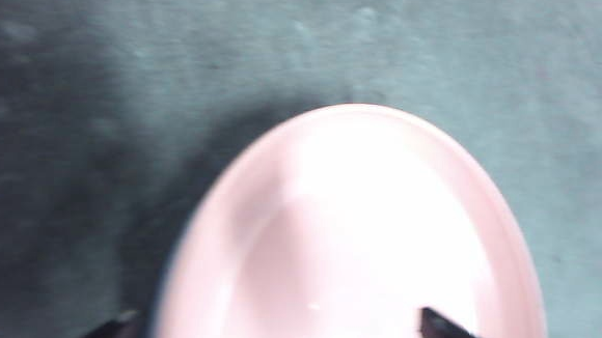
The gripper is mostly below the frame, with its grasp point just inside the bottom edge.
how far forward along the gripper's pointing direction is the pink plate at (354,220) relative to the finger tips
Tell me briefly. About 99 mm.
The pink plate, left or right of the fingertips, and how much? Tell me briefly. 35 mm right, roughly.
